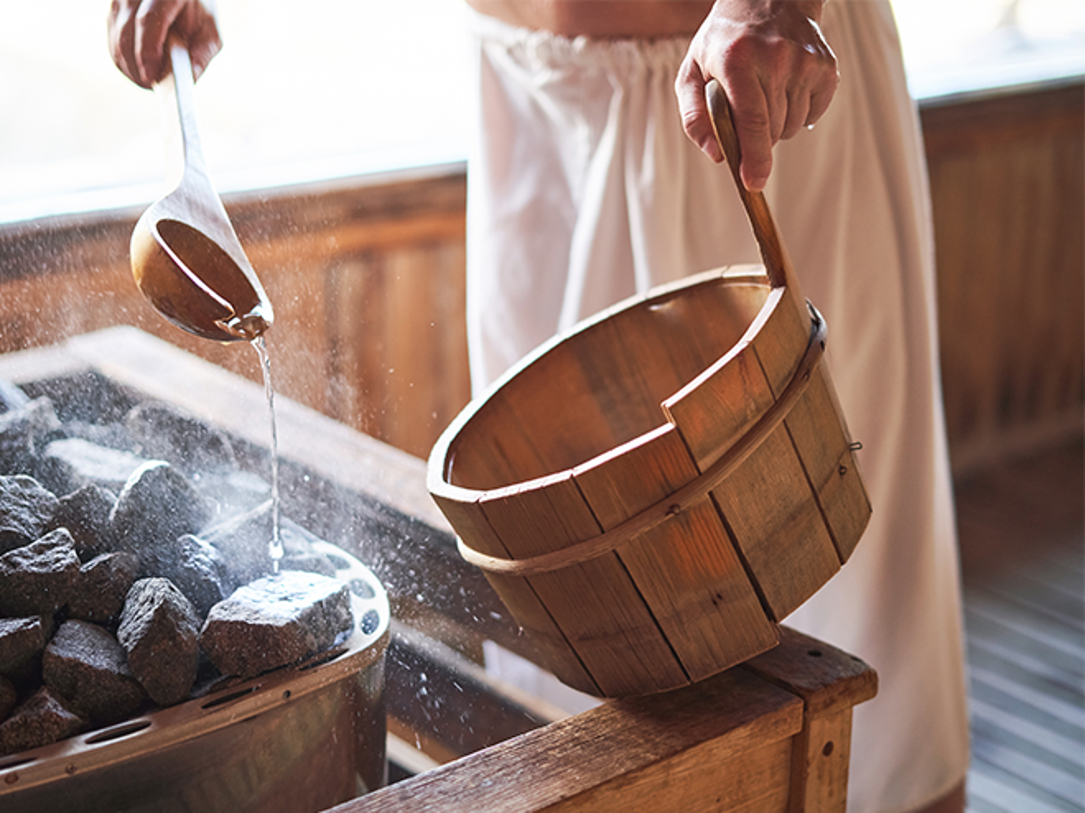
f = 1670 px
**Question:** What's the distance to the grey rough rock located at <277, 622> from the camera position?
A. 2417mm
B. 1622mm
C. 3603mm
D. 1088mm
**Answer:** D

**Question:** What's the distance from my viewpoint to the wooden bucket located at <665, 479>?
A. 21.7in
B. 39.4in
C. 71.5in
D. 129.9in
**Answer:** B

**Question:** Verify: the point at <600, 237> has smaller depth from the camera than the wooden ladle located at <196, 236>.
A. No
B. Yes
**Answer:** A

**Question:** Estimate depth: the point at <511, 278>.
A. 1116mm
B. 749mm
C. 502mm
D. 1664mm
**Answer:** D

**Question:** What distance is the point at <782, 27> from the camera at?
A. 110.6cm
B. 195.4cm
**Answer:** A

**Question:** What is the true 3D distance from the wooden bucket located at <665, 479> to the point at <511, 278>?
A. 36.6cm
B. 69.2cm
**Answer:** B

